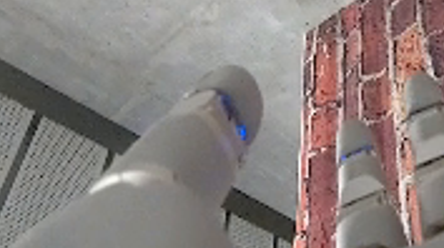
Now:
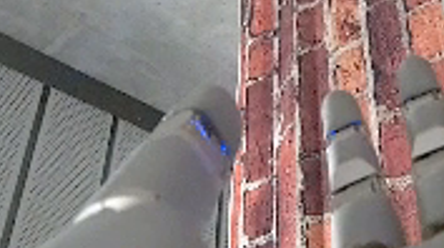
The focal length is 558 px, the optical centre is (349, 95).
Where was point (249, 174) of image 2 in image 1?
out of view
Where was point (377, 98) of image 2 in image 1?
out of view
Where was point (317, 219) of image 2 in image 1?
out of view
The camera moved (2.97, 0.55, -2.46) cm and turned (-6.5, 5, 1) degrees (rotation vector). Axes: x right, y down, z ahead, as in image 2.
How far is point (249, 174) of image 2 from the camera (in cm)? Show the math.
Same point in image 1: out of view, so can't triangulate
Depth by eye ≈ 89.4 cm
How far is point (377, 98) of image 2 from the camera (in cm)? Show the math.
Same point in image 1: out of view, so can't triangulate
Depth by eye ≈ 78.3 cm
